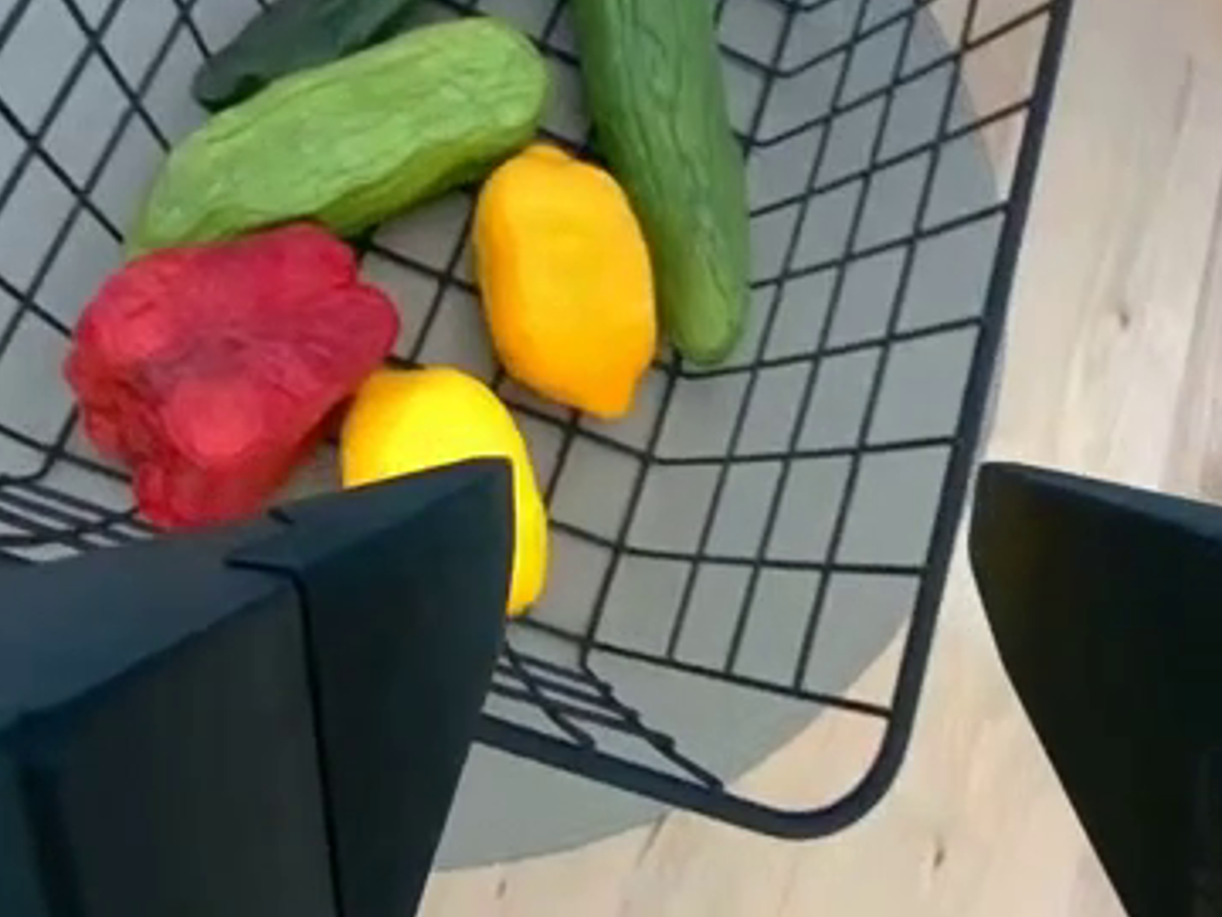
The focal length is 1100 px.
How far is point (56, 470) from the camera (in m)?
0.281
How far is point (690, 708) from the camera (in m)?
0.321
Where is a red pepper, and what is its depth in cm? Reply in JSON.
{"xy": [239, 331], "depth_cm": 25.3}
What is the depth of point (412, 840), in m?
0.084
